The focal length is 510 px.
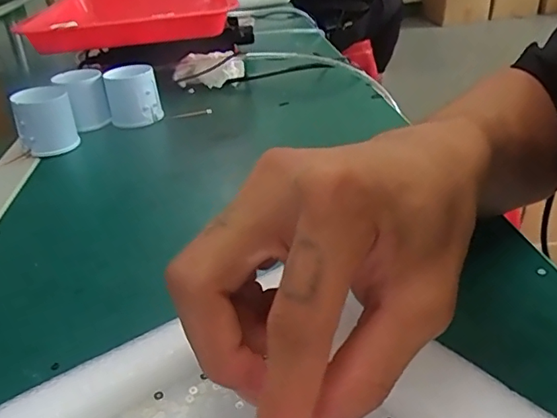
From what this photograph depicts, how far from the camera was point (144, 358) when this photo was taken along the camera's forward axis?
0.659ft

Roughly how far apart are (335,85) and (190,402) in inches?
18.91

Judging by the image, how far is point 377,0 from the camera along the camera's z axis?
1785 mm

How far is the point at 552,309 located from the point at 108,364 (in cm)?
21.6

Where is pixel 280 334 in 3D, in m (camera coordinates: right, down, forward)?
(0.000, 0.035, 0.144)

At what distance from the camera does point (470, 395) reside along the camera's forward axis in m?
0.180

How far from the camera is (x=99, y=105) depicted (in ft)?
1.662

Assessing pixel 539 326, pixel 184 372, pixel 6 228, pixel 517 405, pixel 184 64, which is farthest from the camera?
pixel 184 64

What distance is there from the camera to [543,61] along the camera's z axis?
33.4 cm

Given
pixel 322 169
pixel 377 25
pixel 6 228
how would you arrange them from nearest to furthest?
pixel 322 169, pixel 6 228, pixel 377 25

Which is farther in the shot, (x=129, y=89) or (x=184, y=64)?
(x=184, y=64)

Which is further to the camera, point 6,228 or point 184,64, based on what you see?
point 184,64

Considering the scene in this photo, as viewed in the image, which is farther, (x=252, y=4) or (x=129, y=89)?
(x=252, y=4)

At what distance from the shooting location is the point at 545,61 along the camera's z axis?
33.2cm

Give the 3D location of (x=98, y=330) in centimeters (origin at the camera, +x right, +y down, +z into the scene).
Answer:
(-9.6, 6.4, 26.5)

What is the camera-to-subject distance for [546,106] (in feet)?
1.016

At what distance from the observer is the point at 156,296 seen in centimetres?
28.3

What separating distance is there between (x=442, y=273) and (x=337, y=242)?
41 millimetres

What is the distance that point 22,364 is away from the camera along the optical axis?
0.796 ft

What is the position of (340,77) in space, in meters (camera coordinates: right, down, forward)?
(0.075, -0.161, 0.630)

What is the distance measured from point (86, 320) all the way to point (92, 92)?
0.977 feet

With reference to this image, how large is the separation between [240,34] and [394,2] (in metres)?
1.442

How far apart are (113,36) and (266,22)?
51.4cm
